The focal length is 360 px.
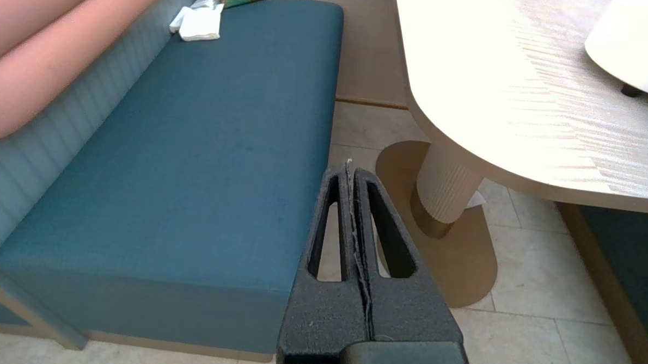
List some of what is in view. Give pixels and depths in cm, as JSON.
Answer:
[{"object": "blue seat", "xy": [200, 152], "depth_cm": 75.7}]

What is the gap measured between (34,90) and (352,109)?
4.246 feet

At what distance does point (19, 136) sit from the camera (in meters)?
0.61

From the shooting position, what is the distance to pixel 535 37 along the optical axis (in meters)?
0.59

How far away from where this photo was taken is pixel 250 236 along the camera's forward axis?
0.63 m

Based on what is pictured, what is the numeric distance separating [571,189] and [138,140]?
0.78 metres

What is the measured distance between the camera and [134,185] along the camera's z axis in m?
0.68

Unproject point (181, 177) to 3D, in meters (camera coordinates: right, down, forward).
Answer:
(-0.287, -0.009, 0.704)

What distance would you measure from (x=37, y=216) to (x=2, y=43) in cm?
29.0

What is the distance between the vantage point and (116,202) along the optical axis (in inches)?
25.65

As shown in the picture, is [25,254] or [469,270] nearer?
[25,254]

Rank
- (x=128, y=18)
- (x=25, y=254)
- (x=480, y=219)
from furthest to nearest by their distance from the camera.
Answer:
1. (x=480, y=219)
2. (x=128, y=18)
3. (x=25, y=254)

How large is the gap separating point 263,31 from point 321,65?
0.883 feet

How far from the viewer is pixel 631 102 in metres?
0.47

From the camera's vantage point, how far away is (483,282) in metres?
1.09

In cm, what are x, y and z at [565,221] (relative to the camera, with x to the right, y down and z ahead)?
(88.0, 14.6, 131.0)

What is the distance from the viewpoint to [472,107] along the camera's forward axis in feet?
1.42

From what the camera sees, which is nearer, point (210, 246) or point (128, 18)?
point (210, 246)
